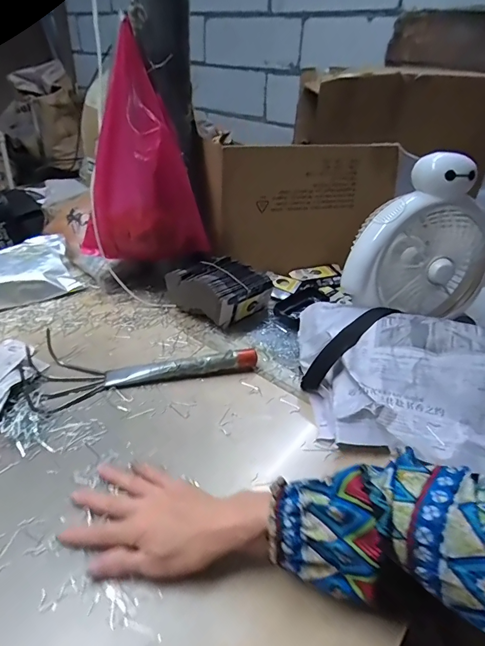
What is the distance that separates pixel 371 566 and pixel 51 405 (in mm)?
406

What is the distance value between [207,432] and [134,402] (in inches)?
4.22

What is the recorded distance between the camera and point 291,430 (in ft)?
1.613

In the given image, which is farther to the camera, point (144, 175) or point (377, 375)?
point (144, 175)

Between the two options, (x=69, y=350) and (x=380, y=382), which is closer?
(x=380, y=382)

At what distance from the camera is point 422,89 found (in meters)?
1.042

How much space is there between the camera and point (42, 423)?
1.548 ft

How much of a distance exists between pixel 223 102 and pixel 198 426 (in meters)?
2.133

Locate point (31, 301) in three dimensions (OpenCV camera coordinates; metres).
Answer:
(-0.371, -0.038, 0.703)

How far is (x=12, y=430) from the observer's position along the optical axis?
0.455m

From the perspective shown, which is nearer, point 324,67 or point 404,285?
point 404,285

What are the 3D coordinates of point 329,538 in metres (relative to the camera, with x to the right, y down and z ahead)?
(0.067, 0.167, 0.309)

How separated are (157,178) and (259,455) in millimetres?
436

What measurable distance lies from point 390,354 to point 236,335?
252 millimetres

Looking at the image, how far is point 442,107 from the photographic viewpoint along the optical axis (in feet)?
3.677

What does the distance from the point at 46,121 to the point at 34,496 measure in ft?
8.402

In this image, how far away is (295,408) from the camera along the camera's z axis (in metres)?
0.516

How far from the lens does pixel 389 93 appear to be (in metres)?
1.020

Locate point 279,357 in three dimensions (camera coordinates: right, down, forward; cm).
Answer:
(5.6, 5.1, 60.0)

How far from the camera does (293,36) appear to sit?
1.746 metres

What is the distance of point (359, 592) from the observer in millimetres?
302

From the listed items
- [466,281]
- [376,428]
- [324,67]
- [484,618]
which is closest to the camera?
[484,618]

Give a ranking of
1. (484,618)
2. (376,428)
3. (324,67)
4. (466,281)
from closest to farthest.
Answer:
(484,618) < (376,428) < (466,281) < (324,67)
